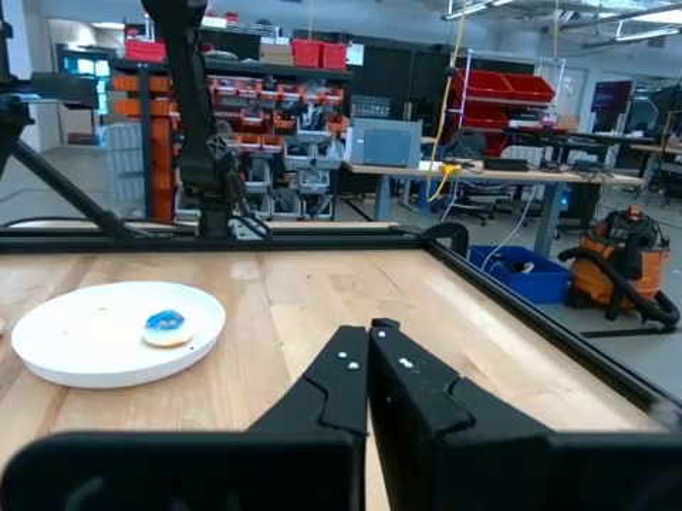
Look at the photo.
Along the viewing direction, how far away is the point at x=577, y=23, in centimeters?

465.0 cm

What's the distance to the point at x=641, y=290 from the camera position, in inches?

94.3 in

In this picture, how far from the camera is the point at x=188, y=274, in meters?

0.626 m

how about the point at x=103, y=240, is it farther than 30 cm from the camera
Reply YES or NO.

YES

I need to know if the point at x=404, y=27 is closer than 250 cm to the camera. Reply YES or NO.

NO

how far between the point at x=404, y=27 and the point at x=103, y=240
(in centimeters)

432.6 cm

